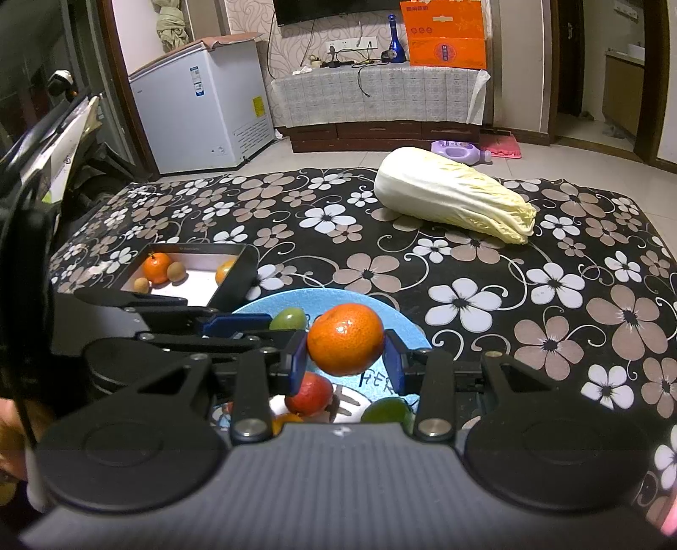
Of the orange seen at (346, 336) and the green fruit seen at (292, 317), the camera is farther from the green fruit.
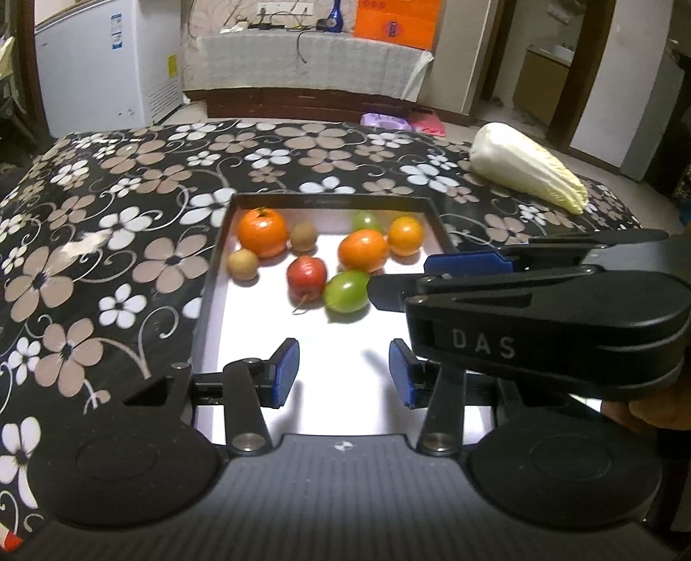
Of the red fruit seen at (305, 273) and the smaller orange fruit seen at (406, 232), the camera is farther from the smaller orange fruit.
